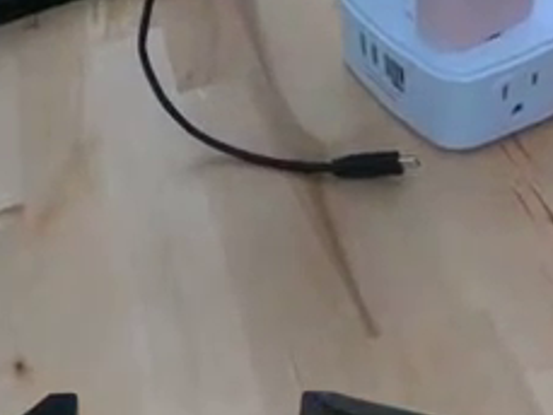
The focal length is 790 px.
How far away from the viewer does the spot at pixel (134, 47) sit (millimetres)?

451

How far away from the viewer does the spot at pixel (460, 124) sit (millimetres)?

346

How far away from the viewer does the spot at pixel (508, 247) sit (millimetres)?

323

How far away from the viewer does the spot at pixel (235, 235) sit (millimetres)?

344

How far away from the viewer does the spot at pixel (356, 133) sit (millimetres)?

377

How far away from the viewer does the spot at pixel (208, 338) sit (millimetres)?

309

